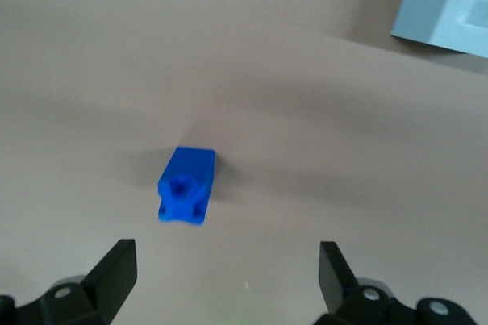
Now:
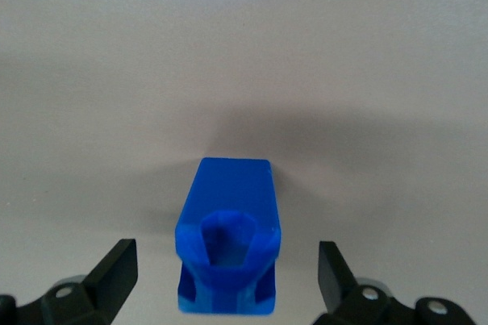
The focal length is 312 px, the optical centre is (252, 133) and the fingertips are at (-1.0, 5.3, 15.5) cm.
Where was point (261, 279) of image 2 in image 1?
[195, 205]
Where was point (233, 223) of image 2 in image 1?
[185, 182]
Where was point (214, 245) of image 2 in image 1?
[175, 190]
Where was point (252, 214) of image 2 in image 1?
[194, 178]
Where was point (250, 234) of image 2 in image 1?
[191, 186]
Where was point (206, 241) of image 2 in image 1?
[172, 188]
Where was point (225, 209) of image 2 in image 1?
[182, 175]
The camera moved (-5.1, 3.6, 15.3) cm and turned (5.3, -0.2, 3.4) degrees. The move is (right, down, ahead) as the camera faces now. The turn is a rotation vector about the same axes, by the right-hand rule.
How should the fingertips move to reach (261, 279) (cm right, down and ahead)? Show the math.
Same point in image 1: (195, 205)
Lens distortion: small
Corrected for the turn = (195, 205) rotated by (-5.3, 0.2, -3.4) degrees = (200, 239)
Disparity in x = 200 - 261 = -61 px
Pixels from centre = 200 - 252 = -52 px
Depth = (focal length * move right - pixels from centre * move ahead) / disparity = (312 * (-5.1) - (-52) * 15.3) / (-61) = (-1591.2 - (-795.6)) / (-61) = -795.6 / (-61) = 13.0 cm
Right of the camera = (x - centre x) * depth / focal length = (261 - 252) * 13.0 / 312 = 0.4 cm
Down from the camera = (y - centre y) * depth / focal length = (279 - 133) * 13.0 / 312 = 6.1 cm
Offset = (right, down, depth) - fingertips = (0.4, 6.1, 13.0) - (-1.0, 5.3, 15.5) = (1.4, 0.8, -2.5) cm
Is that point where the fingertips would close? maybe
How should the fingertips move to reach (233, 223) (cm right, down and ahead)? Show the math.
Same point in image 1: (185, 182)
Lens distortion: small
Corrected for the turn = (185, 182) rotated by (-5.3, 0.2, -3.4) degrees = (189, 216)
Disparity in x = 189 - 233 = -44 px
Pixels from centre = 189 - 252 = -63 px
Depth = (focal length * move right - pixels from centre * move ahead) / disparity = (312 * (-5.1) - (-63) * 15.3) / (-44) = (-1591.2 - (-963.9)) / (-44) = -627.3 / (-44) = 14.3 cm
Right of the camera = (x - centre x) * depth / focal length = (233 - 252) * 14.3 / 312 = -0.9 cm
Down from the camera = (y - centre y) * depth / focal length = (223 - 133) * 14.3 / 312 = 4.1 cm
Offset = (right, down, depth) - fingertips = (-0.9, 4.1, 14.3) - (-1.0, 5.3, 15.5) = (0.1, -1.2, -1.2) cm
Is that point where the fingertips would close? maybe
